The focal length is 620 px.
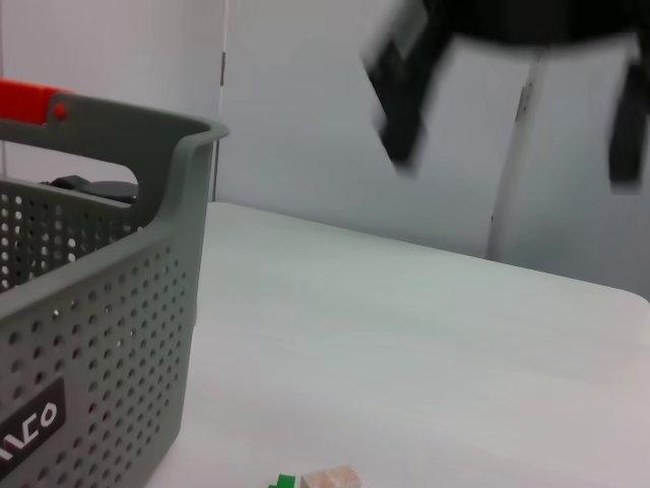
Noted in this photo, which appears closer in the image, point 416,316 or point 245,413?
point 245,413

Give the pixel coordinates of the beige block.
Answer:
[330, 478]

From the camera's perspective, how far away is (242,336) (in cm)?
52.6

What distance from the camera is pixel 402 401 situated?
1.519 feet

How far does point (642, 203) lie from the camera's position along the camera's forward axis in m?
0.800

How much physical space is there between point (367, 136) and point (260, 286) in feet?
1.010

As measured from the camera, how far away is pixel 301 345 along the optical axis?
526 mm

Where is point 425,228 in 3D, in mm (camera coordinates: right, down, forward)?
(150, -28, 866)

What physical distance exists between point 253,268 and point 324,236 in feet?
0.556

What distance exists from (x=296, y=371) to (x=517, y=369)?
0.196 meters

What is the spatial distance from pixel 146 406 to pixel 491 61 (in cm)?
63.6

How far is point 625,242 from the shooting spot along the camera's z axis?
0.820 meters

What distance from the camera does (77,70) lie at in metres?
0.628

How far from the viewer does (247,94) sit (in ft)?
2.804

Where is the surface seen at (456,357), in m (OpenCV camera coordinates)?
(0.121, 0.096, 0.543)

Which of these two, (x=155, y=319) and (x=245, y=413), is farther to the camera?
(x=245, y=413)

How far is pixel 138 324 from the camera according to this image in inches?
11.31

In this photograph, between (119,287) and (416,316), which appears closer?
(119,287)
